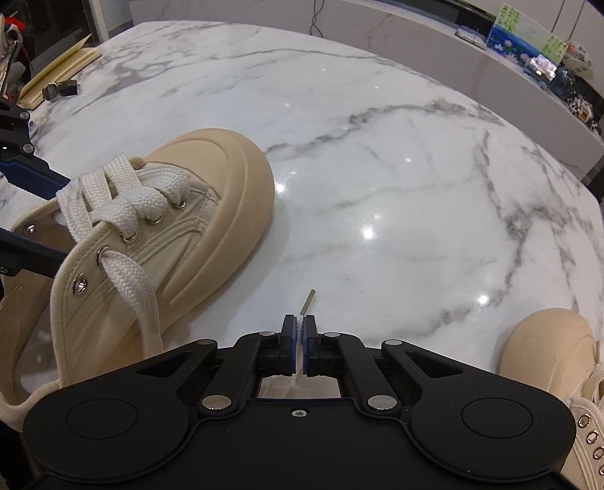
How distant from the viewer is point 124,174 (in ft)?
0.395

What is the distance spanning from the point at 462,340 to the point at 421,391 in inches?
5.59

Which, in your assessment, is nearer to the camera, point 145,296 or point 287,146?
point 145,296

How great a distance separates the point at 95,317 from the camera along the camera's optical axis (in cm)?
9.1

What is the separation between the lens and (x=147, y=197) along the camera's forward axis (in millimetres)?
110

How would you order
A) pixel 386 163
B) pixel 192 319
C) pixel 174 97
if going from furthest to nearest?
1. pixel 174 97
2. pixel 386 163
3. pixel 192 319

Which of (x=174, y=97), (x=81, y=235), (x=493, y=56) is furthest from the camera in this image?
(x=493, y=56)

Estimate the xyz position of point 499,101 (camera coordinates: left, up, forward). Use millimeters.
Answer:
(-917, 699, 916)

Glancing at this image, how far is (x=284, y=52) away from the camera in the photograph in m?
0.344

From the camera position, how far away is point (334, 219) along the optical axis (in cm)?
20.7

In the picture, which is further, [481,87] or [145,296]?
[481,87]

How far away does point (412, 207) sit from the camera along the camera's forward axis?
0.216 meters

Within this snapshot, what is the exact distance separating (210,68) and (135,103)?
0.375ft

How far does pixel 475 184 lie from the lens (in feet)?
0.777

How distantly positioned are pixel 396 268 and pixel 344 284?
1.60 inches

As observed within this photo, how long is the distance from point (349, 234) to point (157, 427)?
178 mm

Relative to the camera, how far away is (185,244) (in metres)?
0.133

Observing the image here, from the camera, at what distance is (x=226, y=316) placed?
0.170 m

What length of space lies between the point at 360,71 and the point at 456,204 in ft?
0.781

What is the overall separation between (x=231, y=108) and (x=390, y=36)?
121.6cm

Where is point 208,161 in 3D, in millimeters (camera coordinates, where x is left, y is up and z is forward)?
(51, 52, 147)

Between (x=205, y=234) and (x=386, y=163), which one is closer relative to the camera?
(x=205, y=234)

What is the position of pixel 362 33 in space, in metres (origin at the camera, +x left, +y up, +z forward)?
(-0.302, 1.064, 1.034)
